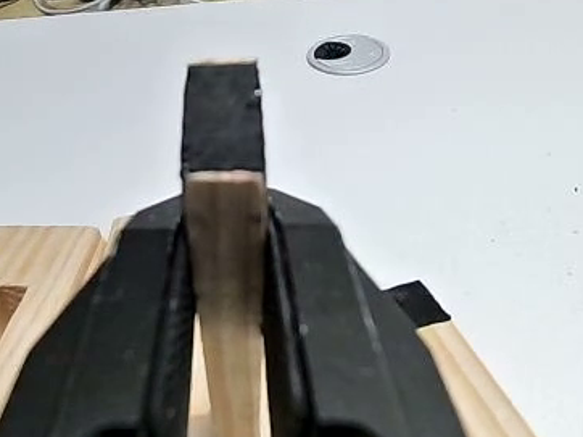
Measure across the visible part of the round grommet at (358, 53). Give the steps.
Real span ~ 5.7 cm
Opposite edges: (308, 59), (388, 51)
Span in pixels = sqrt((388 - 308)**2 + (59 - 51)**2) = 80 px
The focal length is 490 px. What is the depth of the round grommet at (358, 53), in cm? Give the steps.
Distance = focal length * real span / span in pixels = 490 * 5.7 / 80 = 34.9 cm
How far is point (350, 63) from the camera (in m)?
0.346
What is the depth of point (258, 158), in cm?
7.5
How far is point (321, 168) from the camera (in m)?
0.266
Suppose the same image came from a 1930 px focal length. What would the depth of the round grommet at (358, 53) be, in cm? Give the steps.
Distance = focal length * real span / span in pixels = 1930 * 5.7 / 80 = 137.5 cm
